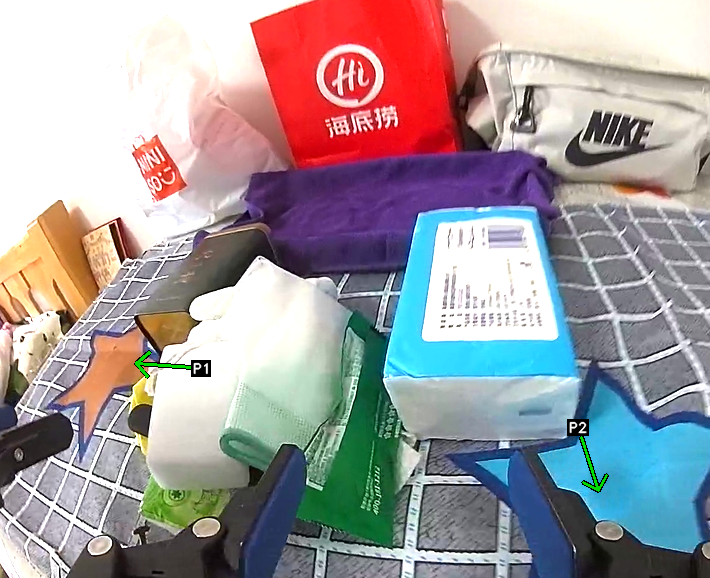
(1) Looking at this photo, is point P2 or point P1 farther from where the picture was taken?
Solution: Farther: point P1
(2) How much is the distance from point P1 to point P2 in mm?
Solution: Estimated: 383mm.
